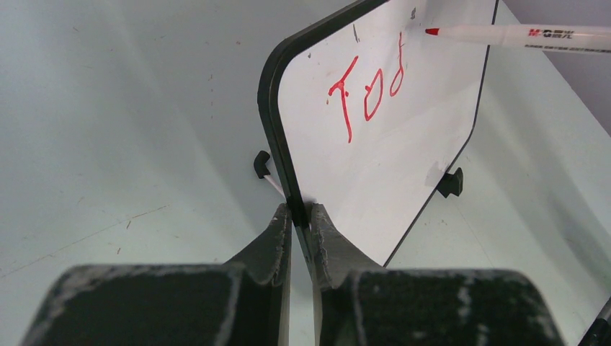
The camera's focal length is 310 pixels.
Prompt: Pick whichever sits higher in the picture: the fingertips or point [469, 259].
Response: The fingertips

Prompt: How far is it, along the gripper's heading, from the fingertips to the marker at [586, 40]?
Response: 41 mm

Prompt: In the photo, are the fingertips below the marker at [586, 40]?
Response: Yep

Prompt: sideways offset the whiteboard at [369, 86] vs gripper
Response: Right: 34 mm

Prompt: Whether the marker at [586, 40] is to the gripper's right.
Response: Yep

